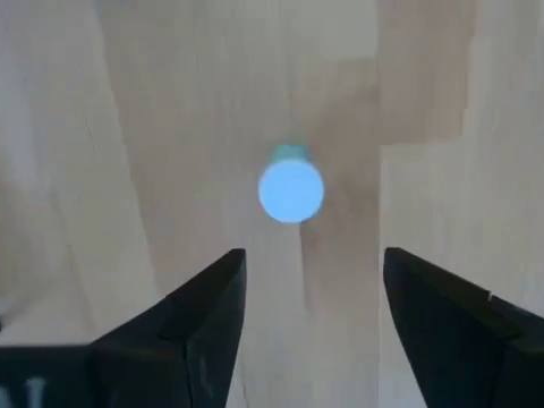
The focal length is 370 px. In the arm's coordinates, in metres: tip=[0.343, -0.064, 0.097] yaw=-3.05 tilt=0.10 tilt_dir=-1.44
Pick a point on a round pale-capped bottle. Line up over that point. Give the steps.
Round pale-capped bottle: pixel (291, 189)
Spot straight below the gripper: (308, 222)
Gap right in the image ≈ -0.007 m
Gap up in the image ≈ 0.014 m
Image right, in the arm's axes = (cos(yaw), sin(yaw)) = (cos(-3.05), sin(-3.05)) = (-0.996, -0.091)
Image up, in the arm's axes = (-sin(yaw), cos(yaw)) = (0.091, -0.996)
Move = gap right × image right + gap up × image up = -0.007 × (-0.996, -0.091) + 0.014 × (0.091, -0.996) = (0.008, -0.013) m
Goal = tip + move = (0.343, -0.064) + (0.008, -0.013) = (0.351, -0.077) m
Length of the move = √(0.008² + (-0.013)²) = 0.015 m
Already lined up (within 0.02 m)? 0.015 < 0.02, so yes
